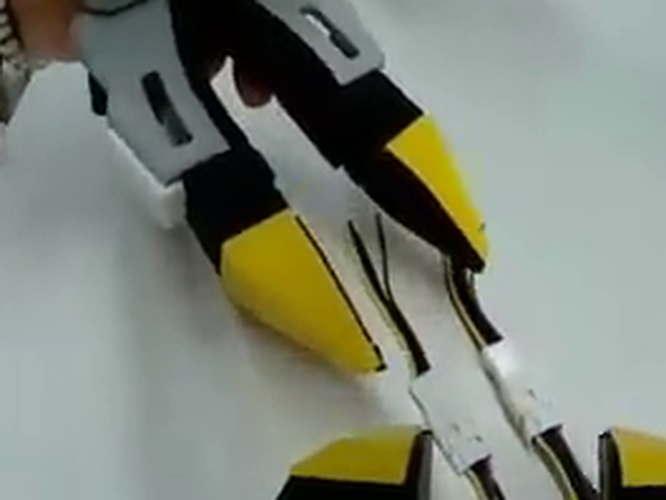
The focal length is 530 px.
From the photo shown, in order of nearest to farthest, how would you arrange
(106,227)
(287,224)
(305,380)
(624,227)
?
1. (287,224)
2. (305,380)
3. (624,227)
4. (106,227)

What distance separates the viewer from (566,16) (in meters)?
0.363

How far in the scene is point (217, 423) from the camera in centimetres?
16.1

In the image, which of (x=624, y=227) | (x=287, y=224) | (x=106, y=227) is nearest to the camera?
(x=287, y=224)

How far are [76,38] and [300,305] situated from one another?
11.0cm

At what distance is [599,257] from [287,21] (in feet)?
0.469

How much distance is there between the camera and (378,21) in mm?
368

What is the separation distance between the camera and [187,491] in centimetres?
14.5

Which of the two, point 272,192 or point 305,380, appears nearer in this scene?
point 272,192

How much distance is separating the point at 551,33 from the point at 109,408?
35.7 cm

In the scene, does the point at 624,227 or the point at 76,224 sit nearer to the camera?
the point at 624,227

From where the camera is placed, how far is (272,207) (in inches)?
5.44

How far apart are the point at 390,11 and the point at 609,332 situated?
0.313m

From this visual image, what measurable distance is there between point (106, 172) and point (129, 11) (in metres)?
0.136

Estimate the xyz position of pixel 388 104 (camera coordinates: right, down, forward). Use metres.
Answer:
(0.016, -0.044, 0.158)

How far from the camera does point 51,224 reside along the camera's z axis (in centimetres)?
24.1

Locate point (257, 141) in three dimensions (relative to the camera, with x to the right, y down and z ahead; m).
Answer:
(-0.040, -0.053, 0.266)

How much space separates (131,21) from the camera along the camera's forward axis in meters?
0.145

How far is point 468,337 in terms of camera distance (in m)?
0.170

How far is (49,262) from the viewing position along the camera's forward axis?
0.222 meters

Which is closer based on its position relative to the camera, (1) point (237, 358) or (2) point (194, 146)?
(2) point (194, 146)

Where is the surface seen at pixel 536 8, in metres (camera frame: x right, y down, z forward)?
(0.156, -0.196, 0.375)

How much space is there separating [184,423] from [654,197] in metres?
0.211
